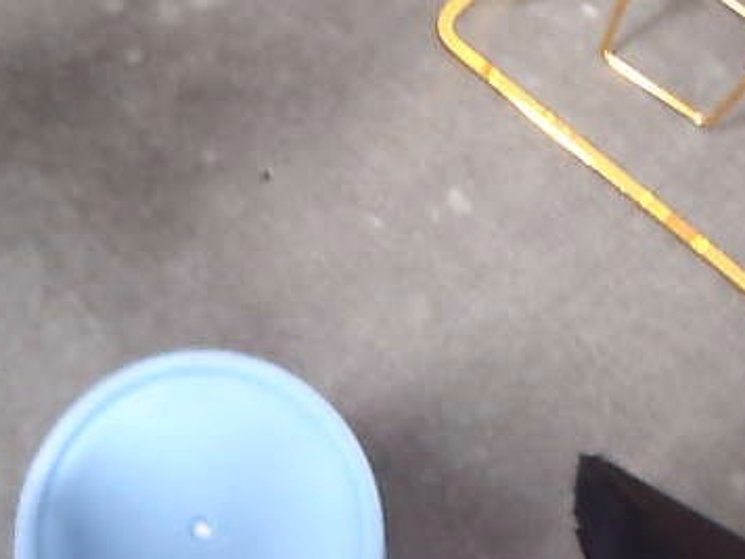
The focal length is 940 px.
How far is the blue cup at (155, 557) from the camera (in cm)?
17.6
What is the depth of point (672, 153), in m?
0.339
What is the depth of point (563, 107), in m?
0.346
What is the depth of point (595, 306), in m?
0.317
